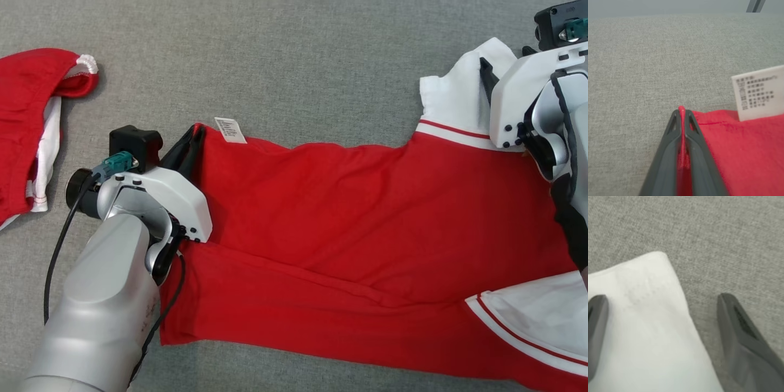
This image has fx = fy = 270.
1. Tell me how far into the scene the spot at (705, 244) sits, measured from the camera.
A) 13.8 centimetres B) 5.0 centimetres C) 8.3 centimetres
A
2. Distance of the spot at (673, 243) from the lens?
A) 13.6 centimetres B) 7.4 centimetres C) 46.0 centimetres D) 25.0 centimetres
A
3. camera distance: the spot at (597, 286) less than the spot at (589, 238)?
A) No B) Yes
B
4. Distance from camera to the spot at (737, 333): does it exceed 10 centimetres?
A) Yes B) No
B
